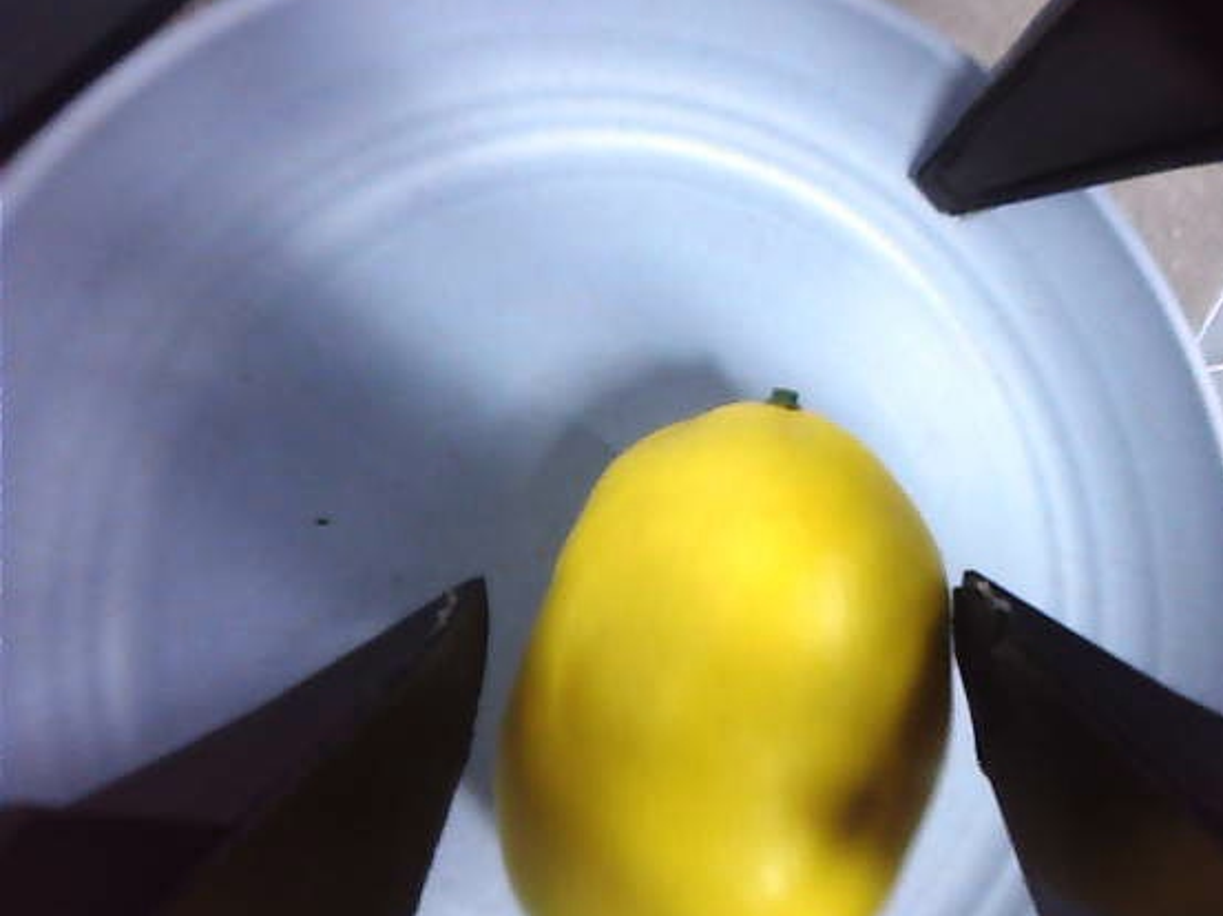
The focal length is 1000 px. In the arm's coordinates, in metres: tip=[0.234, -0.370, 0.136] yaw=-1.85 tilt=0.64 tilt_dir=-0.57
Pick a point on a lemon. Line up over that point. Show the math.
Lemon: at (730, 673)
Where the gripper would land: (723, 609)
Gap right in the image ~ -0.004 m
Gap up in the image ~ -0.008 m
Image right, in the arm's axes = (cos(yaw), sin(yaw)) = (cos(-1.85), sin(-1.85)) = (-0.276, -0.961)
Image up, in the arm's axes = (-sin(yaw), cos(yaw)) = (0.961, -0.276)
Move = gap right * image right + gap up * image up = -0.004 * (-0.276, -0.961) + (-0.008) * (0.961, -0.276) = (-0.007, 0.006) m
Goal = tip + move = (0.234, -0.370) + (-0.007, 0.006) = (0.227, -0.364) m
Distance to move = sqrt((-0.007)**2 + 0.006**2) = 0.009 m
Already lined up (within 0.02 m)? 0.009 < 0.02, so yes
